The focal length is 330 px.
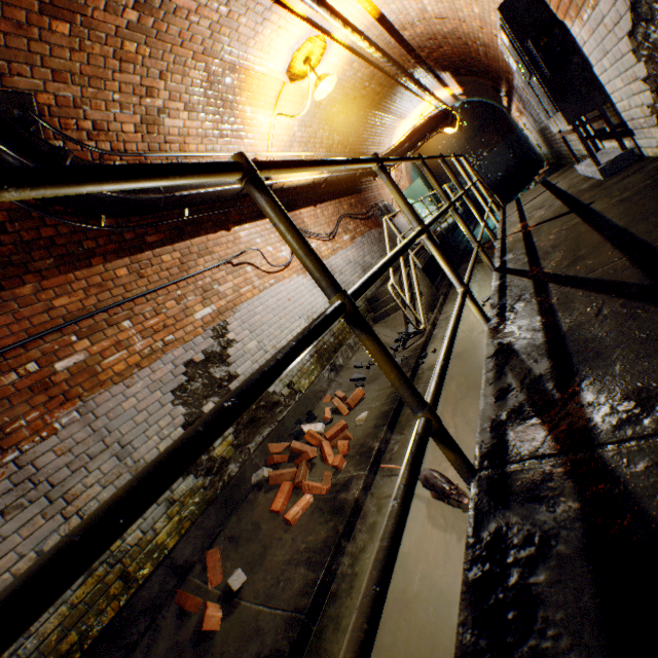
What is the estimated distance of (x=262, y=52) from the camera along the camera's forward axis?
433cm

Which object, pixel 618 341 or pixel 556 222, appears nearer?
pixel 618 341

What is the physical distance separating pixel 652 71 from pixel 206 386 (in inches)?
183

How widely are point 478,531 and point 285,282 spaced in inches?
212

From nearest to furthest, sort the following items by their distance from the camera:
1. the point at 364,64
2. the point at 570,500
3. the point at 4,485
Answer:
the point at 570,500 → the point at 4,485 → the point at 364,64

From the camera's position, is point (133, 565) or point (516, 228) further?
point (516, 228)

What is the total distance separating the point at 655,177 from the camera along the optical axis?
2.38 metres

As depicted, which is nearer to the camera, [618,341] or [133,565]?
[618,341]

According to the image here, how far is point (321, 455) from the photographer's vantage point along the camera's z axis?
12.9 ft

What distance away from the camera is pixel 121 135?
3.62 m

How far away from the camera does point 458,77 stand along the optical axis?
9461 millimetres

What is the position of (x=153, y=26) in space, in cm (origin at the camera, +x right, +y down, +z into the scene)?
(-167, -288, 313)

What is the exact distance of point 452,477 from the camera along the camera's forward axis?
2590 millimetres

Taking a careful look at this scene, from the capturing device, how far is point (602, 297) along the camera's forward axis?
150 centimetres

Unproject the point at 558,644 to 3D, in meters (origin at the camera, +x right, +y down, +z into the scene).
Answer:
(0.43, 0.59, 0.61)

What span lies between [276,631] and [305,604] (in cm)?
25

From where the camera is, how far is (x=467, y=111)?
57.2ft

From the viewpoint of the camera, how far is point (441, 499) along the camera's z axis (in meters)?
2.47

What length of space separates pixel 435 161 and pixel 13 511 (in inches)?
851

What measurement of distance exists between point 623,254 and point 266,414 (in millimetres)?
3958

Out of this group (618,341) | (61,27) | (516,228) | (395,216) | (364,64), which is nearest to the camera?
(618,341)

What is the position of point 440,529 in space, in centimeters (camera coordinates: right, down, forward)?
(76, 137, 225)

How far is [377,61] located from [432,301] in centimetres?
503
